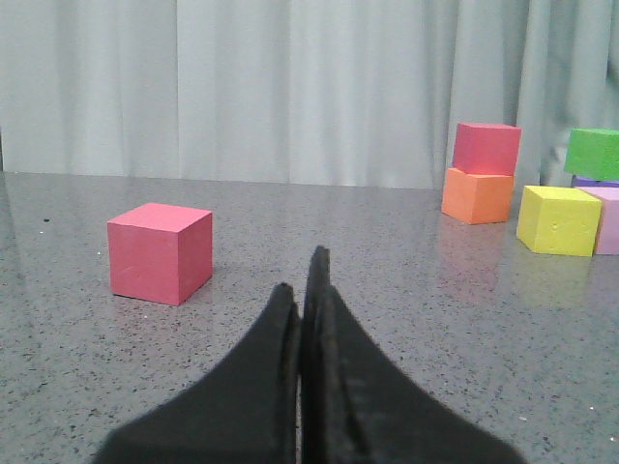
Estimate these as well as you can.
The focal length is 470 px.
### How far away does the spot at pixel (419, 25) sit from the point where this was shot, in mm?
About 731 millimetres

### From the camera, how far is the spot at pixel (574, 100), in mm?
About 765 millimetres

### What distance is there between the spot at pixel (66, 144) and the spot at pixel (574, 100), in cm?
About 82.7 centimetres

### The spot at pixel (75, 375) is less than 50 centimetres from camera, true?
Yes

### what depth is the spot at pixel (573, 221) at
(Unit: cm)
About 50.2 centimetres

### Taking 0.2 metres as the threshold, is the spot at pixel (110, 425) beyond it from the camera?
Yes

